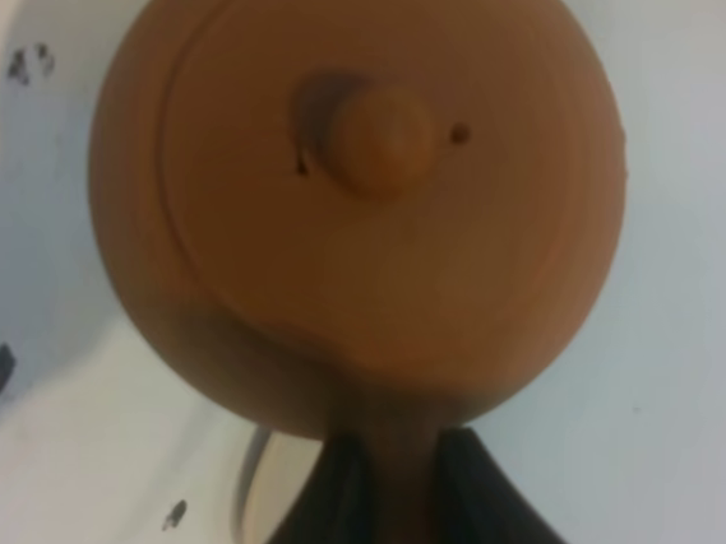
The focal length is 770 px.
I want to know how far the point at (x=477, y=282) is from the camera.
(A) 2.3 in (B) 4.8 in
B

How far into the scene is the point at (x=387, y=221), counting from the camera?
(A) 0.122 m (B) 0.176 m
A

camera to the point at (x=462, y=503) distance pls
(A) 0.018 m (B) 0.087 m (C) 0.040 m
B

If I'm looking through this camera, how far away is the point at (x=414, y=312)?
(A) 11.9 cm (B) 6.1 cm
A

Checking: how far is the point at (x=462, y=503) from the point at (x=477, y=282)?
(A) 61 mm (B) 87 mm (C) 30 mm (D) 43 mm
D

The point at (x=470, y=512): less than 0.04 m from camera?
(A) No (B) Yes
A

